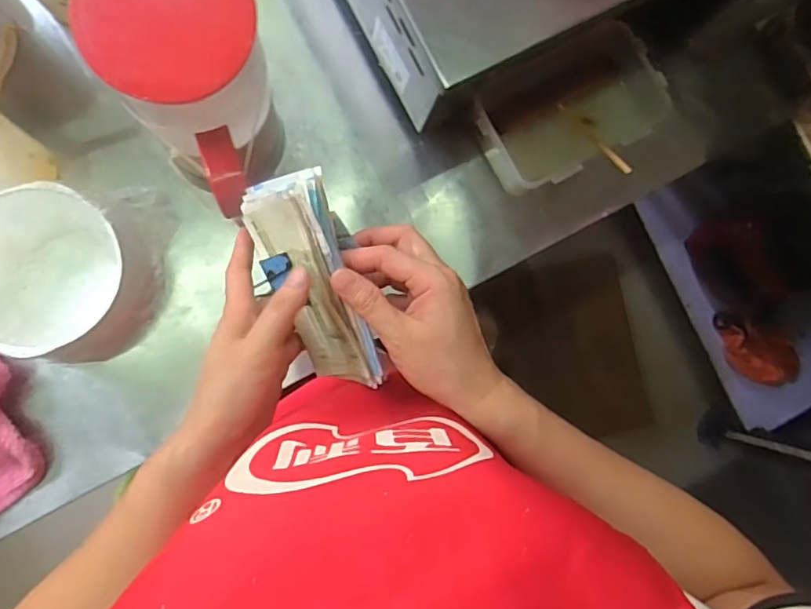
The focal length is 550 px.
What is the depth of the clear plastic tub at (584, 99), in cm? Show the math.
Endpoints: (489, 165), (664, 76)
True size ~ 21.5 cm
Size in the image = sqrt((664 - 489)**2 + (165 - 76)**2) = 196 px
Distance from the camera = focal length * true size / size in the image = 550 * 21.5 / 196 = 60.3 cm
